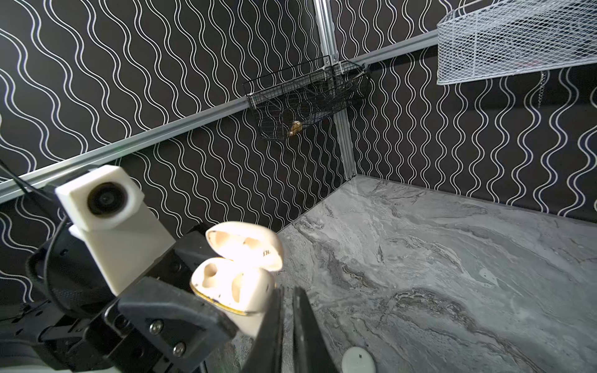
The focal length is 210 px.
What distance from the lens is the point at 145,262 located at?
0.16 meters

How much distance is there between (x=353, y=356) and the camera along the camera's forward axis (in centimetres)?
32.4

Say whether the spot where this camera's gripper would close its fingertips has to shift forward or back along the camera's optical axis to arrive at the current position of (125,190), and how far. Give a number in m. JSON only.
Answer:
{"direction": "forward", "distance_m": 0.044}

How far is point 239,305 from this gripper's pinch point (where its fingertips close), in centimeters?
2.2

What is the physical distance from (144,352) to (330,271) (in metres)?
0.42

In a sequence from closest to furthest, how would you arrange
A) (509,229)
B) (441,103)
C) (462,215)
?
1. (509,229)
2. (462,215)
3. (441,103)

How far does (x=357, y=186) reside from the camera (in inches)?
30.90

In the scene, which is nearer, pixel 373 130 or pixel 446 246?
pixel 446 246

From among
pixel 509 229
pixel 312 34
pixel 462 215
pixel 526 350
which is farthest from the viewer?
pixel 312 34

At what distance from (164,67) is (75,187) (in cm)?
46.8

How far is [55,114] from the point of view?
0.40m

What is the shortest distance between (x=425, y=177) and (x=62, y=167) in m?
0.93

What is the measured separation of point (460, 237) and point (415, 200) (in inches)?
6.47

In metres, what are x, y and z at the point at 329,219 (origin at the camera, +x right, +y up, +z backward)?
(0.133, -0.116, -0.665)

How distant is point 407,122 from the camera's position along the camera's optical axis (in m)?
0.66

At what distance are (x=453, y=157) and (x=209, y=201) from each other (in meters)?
0.70

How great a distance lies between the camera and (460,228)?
19.33 inches

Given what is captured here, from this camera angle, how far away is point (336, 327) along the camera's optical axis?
386mm

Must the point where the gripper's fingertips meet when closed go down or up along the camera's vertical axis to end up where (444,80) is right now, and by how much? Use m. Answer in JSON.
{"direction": "up", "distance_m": 0.241}

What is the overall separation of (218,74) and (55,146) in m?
0.37

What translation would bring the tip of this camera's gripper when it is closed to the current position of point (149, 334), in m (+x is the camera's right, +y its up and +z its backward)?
(-0.085, -0.040, -0.036)

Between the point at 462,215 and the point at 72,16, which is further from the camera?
the point at 462,215

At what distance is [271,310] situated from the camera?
7.7 cm

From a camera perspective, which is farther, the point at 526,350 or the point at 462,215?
the point at 462,215

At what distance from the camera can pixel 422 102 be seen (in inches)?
23.55

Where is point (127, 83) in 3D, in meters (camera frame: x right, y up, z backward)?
(-0.345, 0.197, -0.449)

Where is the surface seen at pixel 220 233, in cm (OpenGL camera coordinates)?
(-3.9, -2.8, -12.0)
